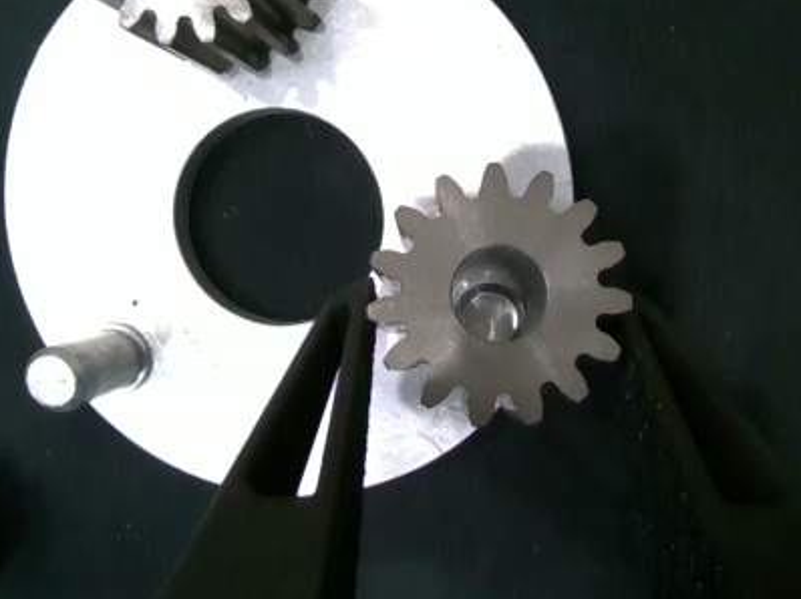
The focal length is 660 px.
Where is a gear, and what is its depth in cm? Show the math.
Position in the image: (502, 300)
Edges: (378, 299), (620, 290)
Size in the image = sqrt((620 - 378)**2 + (299 - 290)**2) = 242 px
Real size ~ 4.2 cm
Distance from the camera = focal length * real size / size in the image = 660 * 4.2 / 242 = 11.5 cm
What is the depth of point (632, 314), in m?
0.115
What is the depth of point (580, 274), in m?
0.110
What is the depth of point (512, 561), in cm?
16.9
